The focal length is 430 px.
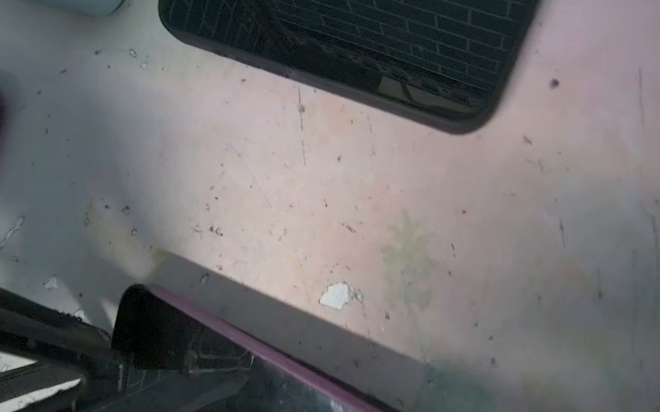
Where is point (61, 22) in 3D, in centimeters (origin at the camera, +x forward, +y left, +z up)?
(23.9, 13.4, 8.3)

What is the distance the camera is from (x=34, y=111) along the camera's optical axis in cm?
23.5

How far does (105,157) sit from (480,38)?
172mm

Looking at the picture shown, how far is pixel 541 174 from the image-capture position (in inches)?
5.88

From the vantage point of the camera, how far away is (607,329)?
0.13m

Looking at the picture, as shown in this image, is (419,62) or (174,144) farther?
(174,144)

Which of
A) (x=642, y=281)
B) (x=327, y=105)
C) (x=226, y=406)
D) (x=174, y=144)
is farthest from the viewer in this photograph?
(x=174, y=144)

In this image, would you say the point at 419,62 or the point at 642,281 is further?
the point at 419,62

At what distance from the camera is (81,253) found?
0.685ft

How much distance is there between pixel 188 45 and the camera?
0.694ft

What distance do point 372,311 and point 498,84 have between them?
0.09 meters

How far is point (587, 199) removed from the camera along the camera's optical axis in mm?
143

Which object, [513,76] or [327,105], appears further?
[327,105]

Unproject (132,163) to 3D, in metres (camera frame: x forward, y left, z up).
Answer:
(0.208, 0.091, 0.016)

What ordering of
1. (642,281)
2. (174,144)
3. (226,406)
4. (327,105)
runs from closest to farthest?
(642,281) → (226,406) → (327,105) → (174,144)

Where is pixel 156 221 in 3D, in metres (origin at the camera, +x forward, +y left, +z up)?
(0.198, 0.078, -0.009)

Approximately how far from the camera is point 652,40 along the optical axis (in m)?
0.15

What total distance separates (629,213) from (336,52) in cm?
11.7

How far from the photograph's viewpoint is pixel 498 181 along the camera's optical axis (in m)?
0.15

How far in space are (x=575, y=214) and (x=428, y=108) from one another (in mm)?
62

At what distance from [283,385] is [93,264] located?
0.376 feet

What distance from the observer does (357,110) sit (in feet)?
0.58
